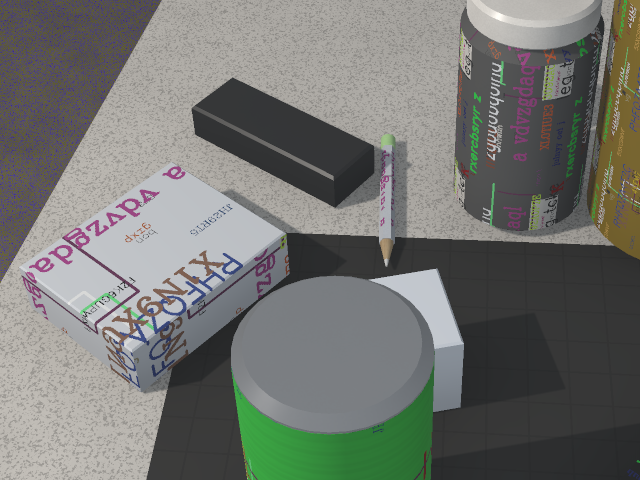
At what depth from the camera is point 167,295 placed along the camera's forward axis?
55.3 cm

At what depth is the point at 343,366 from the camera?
39.9cm

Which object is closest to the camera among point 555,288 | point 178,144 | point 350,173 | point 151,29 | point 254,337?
point 254,337

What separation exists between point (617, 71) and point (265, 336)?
221 mm

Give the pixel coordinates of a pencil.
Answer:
(387,196)

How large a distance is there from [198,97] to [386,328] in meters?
0.32

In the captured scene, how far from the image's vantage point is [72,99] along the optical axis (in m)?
1.71

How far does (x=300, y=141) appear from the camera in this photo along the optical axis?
63.5cm

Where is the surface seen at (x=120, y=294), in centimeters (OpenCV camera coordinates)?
(-8.7, 2.4, 55.4)

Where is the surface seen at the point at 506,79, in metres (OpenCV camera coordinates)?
(0.080, -0.069, 0.544)

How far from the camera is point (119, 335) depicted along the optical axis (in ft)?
1.76

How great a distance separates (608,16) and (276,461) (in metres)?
0.43

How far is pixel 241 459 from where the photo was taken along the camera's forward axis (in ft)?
1.72

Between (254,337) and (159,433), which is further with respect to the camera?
(159,433)

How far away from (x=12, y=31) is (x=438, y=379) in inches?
56.91

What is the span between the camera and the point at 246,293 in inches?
22.70

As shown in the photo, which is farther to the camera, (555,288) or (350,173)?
(350,173)

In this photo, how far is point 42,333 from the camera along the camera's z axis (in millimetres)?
579
